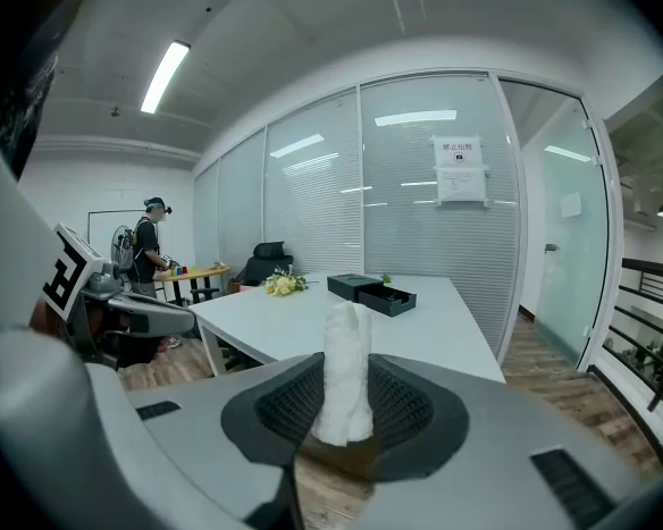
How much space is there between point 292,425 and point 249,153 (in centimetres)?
257.4

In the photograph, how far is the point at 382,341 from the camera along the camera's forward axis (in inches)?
15.09

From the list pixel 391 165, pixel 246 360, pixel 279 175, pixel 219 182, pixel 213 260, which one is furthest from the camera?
pixel 213 260

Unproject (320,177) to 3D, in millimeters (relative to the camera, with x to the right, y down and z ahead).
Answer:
(-102, -769, 1422)

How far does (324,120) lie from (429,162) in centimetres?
105.2

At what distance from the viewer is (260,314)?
22.51 inches

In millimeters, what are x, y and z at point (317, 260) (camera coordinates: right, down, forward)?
(-126, -40, 1520)

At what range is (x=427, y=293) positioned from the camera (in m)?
0.720

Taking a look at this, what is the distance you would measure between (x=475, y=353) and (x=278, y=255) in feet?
5.035

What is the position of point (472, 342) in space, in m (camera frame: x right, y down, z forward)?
(0.336, 0.185, 0.312)

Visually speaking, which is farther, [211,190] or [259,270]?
[211,190]

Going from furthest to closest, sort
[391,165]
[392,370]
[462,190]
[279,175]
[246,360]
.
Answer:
1. [279,175]
2. [246,360]
3. [391,165]
4. [462,190]
5. [392,370]

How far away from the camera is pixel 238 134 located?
2.001 metres

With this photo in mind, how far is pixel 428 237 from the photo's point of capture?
1074mm

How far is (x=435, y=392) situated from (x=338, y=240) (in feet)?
4.492

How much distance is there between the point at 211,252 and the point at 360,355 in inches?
123.21

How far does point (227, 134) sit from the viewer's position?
2.148 metres

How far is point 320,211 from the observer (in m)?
1.453

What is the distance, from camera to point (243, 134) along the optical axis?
6.395 feet

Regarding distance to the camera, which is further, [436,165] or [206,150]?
[206,150]

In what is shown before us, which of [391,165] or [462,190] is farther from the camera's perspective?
[391,165]

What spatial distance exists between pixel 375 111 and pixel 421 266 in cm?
132.0

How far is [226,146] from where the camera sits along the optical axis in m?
2.162
